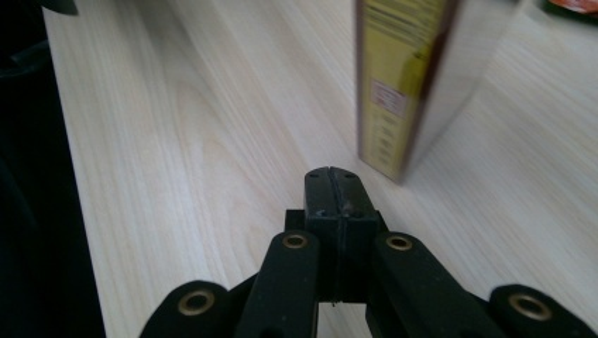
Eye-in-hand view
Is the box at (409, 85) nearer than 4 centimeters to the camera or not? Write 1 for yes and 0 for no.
0
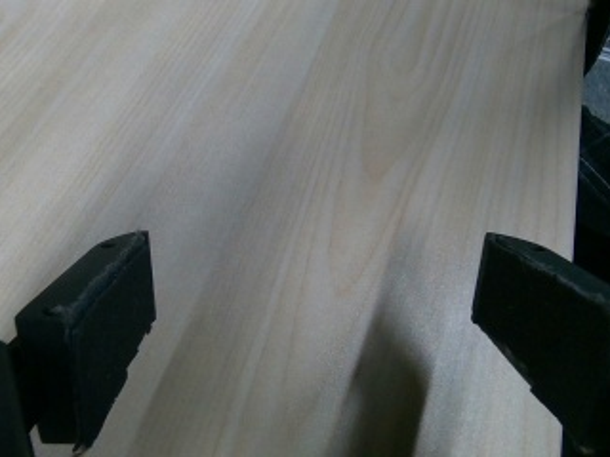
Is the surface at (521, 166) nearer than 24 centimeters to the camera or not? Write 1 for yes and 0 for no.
1
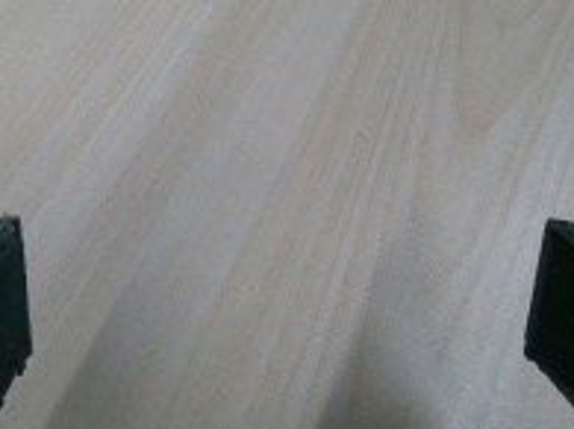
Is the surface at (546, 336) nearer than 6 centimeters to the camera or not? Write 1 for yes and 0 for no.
0
